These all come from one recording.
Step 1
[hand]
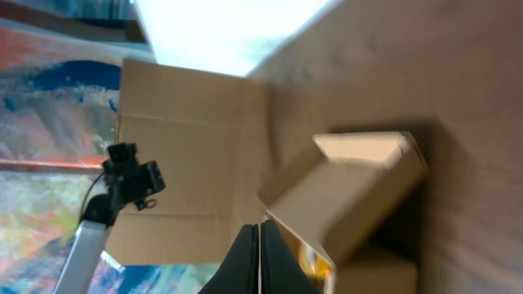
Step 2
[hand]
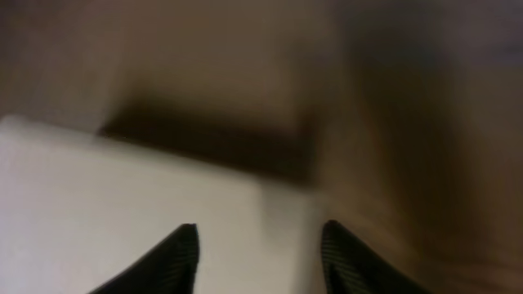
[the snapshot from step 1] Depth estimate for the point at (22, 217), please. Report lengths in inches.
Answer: 37.7 inches.
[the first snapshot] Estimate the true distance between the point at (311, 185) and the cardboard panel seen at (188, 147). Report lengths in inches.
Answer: 30.9 inches.
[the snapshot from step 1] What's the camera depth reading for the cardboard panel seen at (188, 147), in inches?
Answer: 42.6 inches.
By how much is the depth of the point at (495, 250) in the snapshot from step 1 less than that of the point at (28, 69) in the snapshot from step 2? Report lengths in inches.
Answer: 1.8 inches.
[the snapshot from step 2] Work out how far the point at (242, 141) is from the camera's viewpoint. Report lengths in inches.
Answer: 10.4 inches.
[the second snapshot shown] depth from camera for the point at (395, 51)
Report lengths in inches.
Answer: 11.2 inches.
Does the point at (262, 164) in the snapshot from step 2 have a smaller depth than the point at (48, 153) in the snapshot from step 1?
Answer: Yes.
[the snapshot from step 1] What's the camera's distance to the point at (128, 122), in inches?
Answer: 40.4 inches.
